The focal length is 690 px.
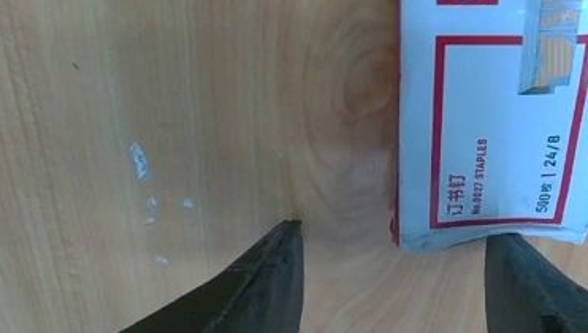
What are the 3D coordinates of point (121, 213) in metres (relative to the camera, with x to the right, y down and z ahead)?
(-0.036, 0.010, 0.155)

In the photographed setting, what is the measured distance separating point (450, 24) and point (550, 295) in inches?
1.79

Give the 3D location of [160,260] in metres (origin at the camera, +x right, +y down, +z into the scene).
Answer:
(-0.029, 0.021, 0.162)

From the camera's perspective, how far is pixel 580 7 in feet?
0.343

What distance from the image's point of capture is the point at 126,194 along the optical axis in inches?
5.96

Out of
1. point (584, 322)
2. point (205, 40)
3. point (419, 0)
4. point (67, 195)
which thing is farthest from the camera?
point (67, 195)

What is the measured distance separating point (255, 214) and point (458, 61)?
0.060 m

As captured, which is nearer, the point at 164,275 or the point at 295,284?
the point at 295,284

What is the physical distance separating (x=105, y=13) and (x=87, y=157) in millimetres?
33

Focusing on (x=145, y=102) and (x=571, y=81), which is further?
(x=145, y=102)

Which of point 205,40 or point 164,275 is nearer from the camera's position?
point 205,40

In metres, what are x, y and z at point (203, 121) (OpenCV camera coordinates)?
(-0.017, -0.009, 0.139)

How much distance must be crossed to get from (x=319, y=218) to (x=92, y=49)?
0.185ft

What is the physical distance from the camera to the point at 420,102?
0.118 m

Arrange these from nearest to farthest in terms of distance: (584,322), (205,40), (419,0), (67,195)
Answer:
(584,322) → (419,0) → (205,40) → (67,195)

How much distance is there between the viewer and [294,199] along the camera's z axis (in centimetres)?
14.8

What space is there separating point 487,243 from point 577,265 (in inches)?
1.23

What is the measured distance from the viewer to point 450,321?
16.6 centimetres

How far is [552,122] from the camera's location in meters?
0.117

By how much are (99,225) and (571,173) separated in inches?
3.95

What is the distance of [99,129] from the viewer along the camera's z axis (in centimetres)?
14.2

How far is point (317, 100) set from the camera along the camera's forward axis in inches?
5.26

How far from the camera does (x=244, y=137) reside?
140mm
